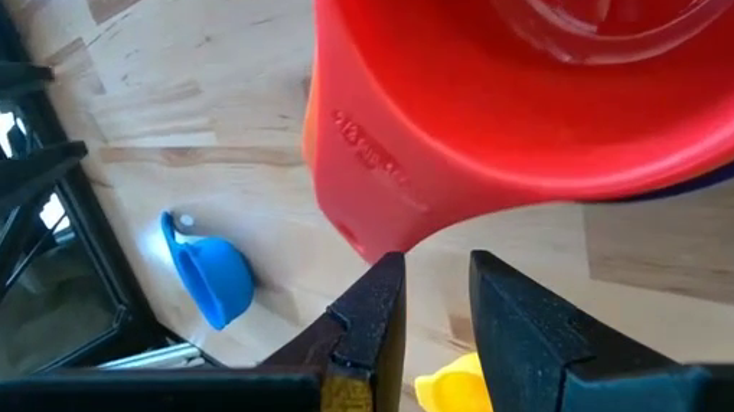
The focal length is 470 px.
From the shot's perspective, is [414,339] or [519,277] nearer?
[519,277]

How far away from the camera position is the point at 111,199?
0.504m

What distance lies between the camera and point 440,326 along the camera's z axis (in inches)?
8.25

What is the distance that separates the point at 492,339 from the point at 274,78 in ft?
0.545

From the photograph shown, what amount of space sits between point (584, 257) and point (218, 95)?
0.202 meters

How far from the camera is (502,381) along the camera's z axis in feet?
0.269

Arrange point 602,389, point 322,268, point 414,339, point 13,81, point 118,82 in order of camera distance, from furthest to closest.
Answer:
1. point 118,82
2. point 322,268
3. point 414,339
4. point 13,81
5. point 602,389

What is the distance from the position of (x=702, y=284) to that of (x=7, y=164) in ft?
0.589

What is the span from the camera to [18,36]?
1.568ft

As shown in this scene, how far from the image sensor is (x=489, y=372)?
89 millimetres

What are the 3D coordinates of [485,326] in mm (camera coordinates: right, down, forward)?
(23, 23, 90)

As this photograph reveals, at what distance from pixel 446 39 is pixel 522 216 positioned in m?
0.076

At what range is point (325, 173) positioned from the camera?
11.1 cm

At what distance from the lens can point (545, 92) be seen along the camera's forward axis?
0.307 ft

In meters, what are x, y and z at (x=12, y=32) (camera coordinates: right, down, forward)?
(-0.350, -0.172, 0.475)

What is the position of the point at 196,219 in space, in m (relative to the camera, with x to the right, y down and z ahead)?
(-0.127, 0.010, 0.359)

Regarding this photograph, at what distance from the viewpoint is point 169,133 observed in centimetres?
32.5

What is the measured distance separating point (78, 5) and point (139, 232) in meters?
0.227

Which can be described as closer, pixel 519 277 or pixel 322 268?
pixel 519 277

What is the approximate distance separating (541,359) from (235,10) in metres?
0.202

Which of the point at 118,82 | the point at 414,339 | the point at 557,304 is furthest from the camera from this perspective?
the point at 118,82

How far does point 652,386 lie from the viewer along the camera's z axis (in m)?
0.041

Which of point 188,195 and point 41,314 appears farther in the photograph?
point 41,314
